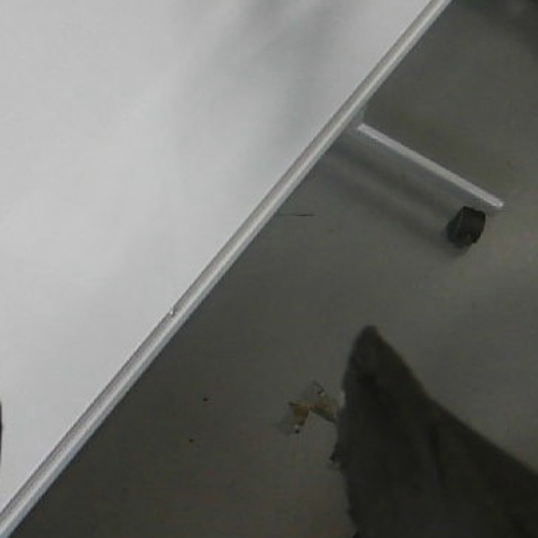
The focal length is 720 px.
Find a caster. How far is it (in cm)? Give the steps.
Position in the image: (463, 228)
Endpoints: (456, 246), (474, 209)
Apparent size = sqrt((474 - 456)^2 + (246 - 209)^2) = 41 px
Physical size: about 7.2 cm
Distance from the camera = focal length * physical size / apparent size = 720 * 7.2 / 41 = 126.4 cm
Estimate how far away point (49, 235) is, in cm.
42.4
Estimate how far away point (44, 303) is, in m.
0.434
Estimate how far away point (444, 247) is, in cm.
127.8
